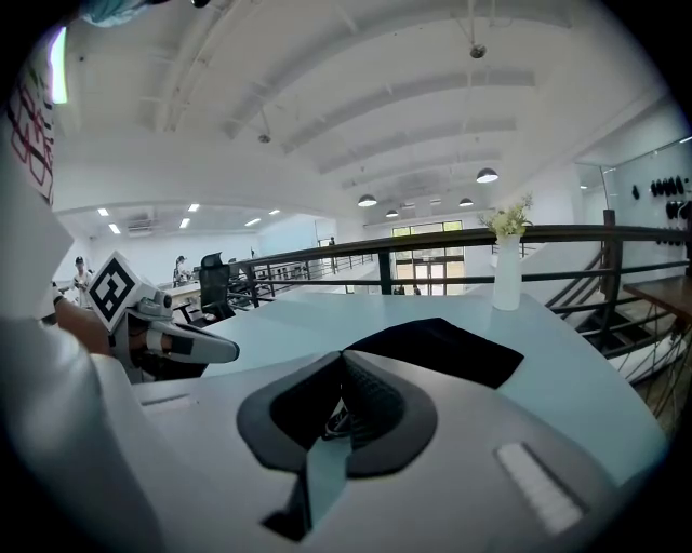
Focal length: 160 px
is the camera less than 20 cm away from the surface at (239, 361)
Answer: no
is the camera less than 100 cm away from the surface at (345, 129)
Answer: no
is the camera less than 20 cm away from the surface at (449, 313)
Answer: no
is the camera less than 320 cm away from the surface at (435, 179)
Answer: no
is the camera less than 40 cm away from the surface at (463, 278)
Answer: no
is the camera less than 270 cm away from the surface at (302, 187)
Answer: no
